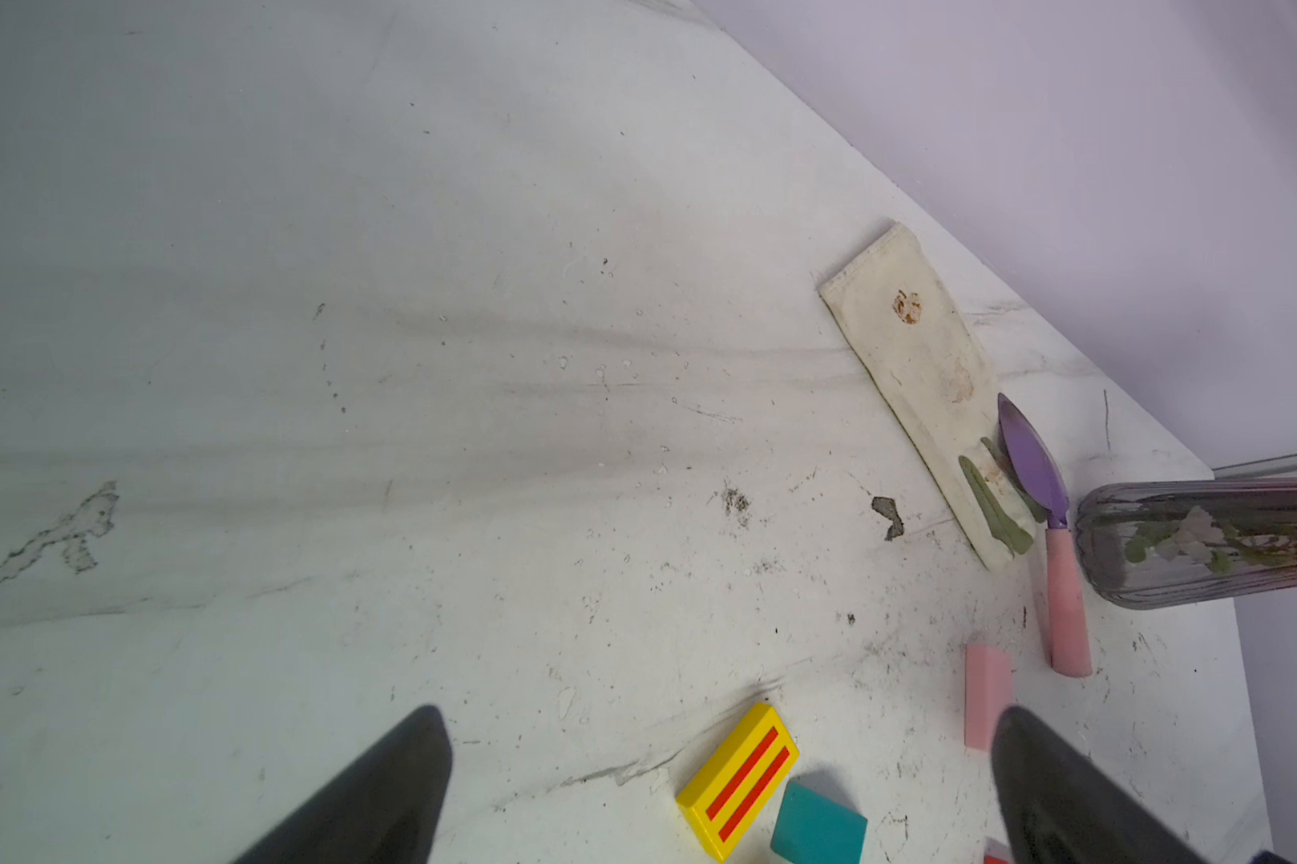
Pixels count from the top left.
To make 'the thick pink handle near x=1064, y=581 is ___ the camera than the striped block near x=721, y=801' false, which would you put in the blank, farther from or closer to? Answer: closer to
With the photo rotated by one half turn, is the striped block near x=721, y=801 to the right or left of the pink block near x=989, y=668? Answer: right
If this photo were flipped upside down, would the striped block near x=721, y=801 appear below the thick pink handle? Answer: no
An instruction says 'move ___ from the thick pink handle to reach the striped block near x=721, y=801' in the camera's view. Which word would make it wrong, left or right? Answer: right
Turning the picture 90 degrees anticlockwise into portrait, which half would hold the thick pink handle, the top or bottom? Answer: top
